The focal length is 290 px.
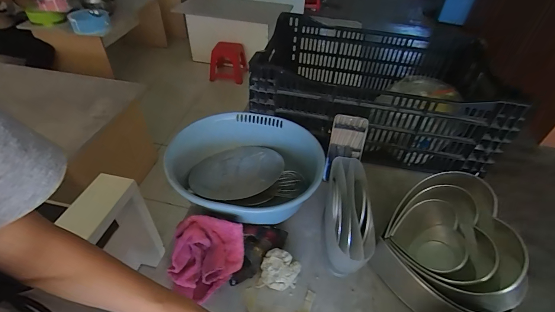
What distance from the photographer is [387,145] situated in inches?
28.17

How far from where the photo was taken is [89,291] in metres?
0.32

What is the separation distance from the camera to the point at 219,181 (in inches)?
25.13

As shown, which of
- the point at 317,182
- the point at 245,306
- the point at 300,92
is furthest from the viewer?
the point at 300,92

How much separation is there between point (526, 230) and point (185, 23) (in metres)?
2.69

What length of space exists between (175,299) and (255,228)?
0.22 metres

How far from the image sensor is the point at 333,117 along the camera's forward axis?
0.69 metres

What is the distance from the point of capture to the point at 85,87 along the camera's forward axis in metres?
1.32

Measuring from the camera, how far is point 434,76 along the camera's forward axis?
3.127 feet

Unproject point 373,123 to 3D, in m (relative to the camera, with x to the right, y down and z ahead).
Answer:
(0.224, -0.075, 0.679)

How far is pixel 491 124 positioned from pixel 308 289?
507mm

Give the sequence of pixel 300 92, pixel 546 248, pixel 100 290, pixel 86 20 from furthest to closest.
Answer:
pixel 86 20 > pixel 546 248 > pixel 300 92 > pixel 100 290

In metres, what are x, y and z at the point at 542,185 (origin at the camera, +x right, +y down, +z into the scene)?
(1.649, 0.181, 1.809)

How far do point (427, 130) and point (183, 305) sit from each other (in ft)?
1.99

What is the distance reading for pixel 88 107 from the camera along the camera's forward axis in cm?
128.5

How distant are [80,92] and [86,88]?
3.2 cm

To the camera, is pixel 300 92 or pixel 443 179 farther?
pixel 300 92

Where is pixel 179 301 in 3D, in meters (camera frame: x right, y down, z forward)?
(-0.125, 0.186, 0.372)

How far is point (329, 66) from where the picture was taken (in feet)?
3.31

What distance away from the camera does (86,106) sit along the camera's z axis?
128.7cm

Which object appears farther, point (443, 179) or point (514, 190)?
point (514, 190)

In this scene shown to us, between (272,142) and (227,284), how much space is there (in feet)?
1.08

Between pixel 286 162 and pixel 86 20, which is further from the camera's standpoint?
pixel 86 20
